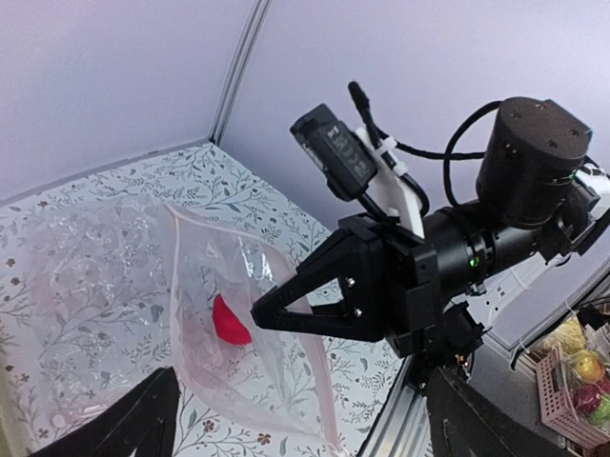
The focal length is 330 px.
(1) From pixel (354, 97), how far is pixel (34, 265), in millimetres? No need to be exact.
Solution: About 509 millimetres
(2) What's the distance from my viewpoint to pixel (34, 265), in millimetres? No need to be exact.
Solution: About 385 millimetres
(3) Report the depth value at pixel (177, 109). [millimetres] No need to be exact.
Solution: About 735 millimetres
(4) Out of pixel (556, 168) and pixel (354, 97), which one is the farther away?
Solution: Pixel (354, 97)
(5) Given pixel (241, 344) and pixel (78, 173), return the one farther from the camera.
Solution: Pixel (78, 173)
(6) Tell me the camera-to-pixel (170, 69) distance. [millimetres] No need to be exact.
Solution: About 632 millimetres
